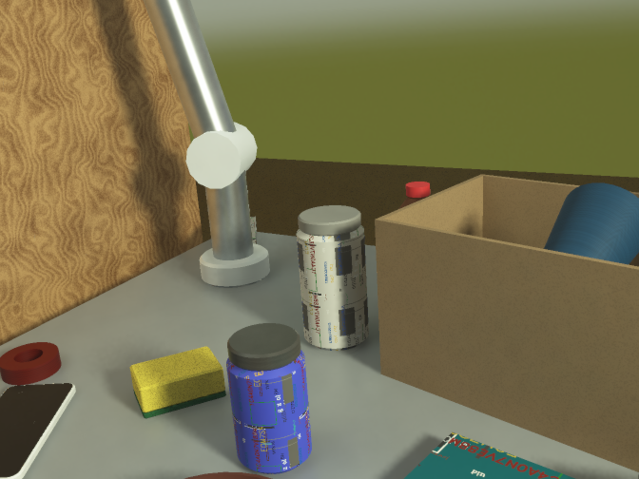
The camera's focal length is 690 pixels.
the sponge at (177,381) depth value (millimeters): 672
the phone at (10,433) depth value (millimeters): 642
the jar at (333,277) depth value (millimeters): 745
